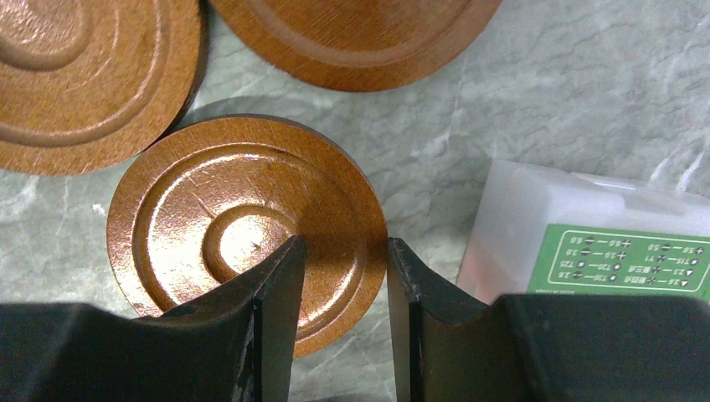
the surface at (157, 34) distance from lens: 11.8 cm.
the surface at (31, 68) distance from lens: 11.9 cm.
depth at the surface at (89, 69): 12.0 cm.
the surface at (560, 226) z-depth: 11.9 cm.
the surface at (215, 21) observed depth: 12.7 cm.
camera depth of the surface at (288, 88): 13.7 cm.
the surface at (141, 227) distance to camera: 13.8 cm.
